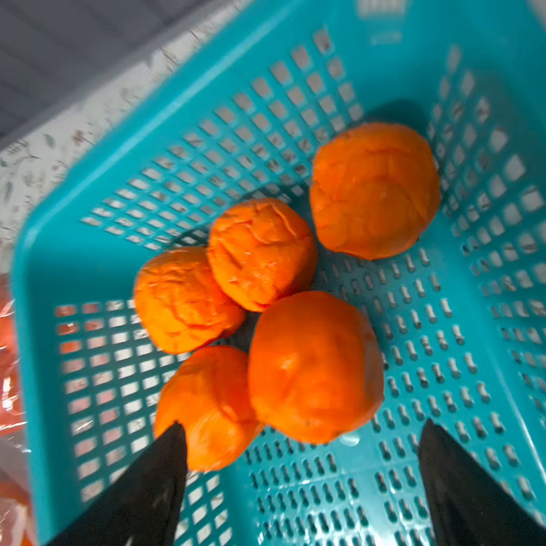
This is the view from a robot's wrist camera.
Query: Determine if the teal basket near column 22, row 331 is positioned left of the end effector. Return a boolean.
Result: true
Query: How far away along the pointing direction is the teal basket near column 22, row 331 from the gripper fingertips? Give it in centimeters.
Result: Roughly 7.3 centimeters ahead of the tips.
